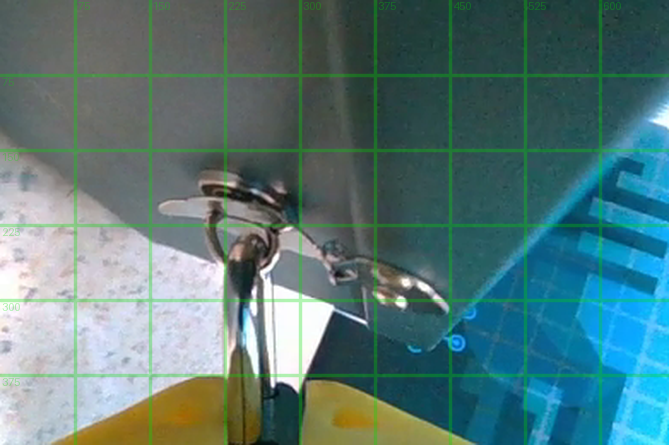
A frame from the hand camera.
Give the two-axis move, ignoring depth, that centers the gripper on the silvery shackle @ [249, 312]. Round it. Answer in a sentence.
You point straight at the silvery shackle @ [249, 312] after moving 0 centimetres to the left and 2 centimetres up.

